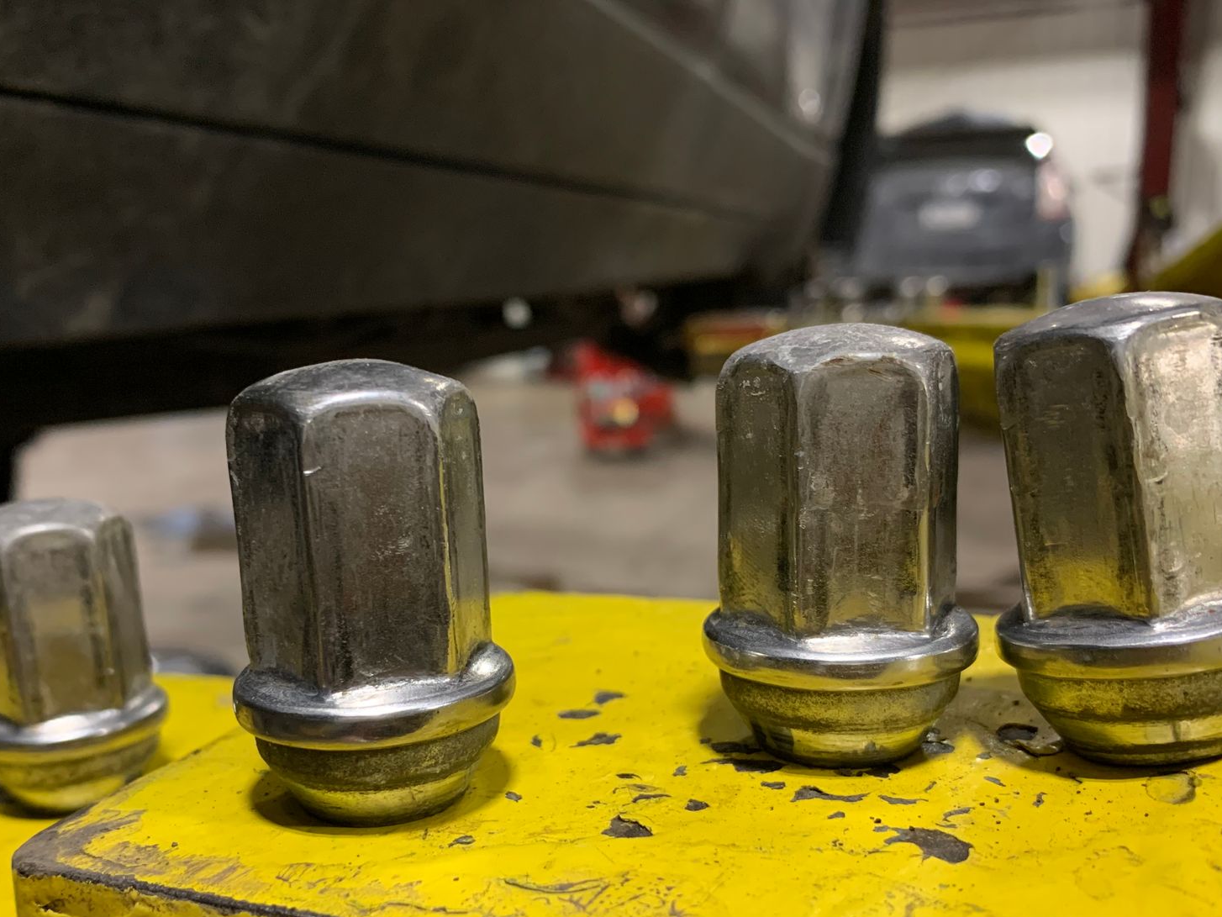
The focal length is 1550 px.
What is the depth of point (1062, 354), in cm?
14.8
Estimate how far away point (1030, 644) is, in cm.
15.4
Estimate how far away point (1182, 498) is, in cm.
14.8
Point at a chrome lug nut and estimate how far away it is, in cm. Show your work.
Position in the image: (365, 586)
Opposite edges: (345, 363), (384, 822)
Size in the image = √((384 − 345)² + (822 − 363)²) = 461 px
Real size ≈ 4.5 cm
Distance from the camera = focal length × real size ÷ size in the image = 1550 × 4.5 ÷ 461 = 15.1 cm
